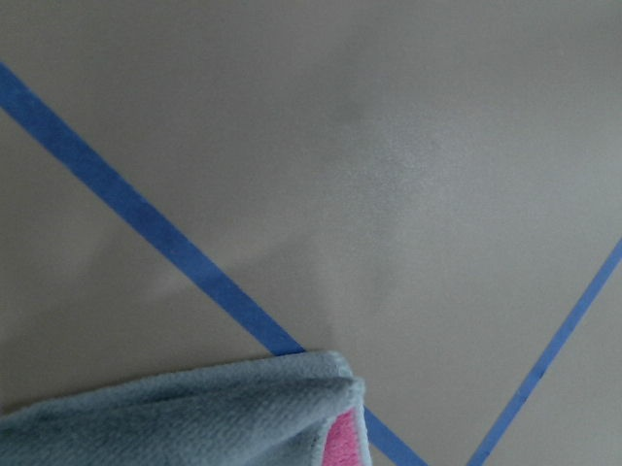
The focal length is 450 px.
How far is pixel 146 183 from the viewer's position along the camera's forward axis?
160mm

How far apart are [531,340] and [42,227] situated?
235 millimetres

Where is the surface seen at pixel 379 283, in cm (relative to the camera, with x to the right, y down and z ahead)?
(3.1, 2.2, 20.2)

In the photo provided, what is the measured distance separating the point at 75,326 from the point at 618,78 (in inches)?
11.66

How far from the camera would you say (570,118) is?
239 millimetres

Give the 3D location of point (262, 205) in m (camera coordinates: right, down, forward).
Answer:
(-0.019, -0.012, 0.177)

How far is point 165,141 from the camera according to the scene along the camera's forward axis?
161mm

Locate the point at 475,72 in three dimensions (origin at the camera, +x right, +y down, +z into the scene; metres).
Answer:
(0.077, -0.077, 0.212)

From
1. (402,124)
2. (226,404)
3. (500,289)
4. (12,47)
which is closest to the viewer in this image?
(12,47)

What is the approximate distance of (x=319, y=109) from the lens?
18.3 centimetres

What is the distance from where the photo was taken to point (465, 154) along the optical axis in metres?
0.214

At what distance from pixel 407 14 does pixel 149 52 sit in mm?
110

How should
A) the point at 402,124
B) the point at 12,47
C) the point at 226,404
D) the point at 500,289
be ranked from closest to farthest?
the point at 12,47, the point at 226,404, the point at 402,124, the point at 500,289

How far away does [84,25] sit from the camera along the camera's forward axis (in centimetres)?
14.8

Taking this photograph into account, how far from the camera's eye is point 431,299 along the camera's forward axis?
214 millimetres

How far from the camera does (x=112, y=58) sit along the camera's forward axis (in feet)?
0.498

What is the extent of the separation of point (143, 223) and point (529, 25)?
0.670 ft

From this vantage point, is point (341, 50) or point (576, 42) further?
point (576, 42)

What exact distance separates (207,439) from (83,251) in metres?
0.079

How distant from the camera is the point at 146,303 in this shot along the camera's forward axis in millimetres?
164

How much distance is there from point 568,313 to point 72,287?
24.8 centimetres

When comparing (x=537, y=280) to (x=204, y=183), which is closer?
(x=204, y=183)
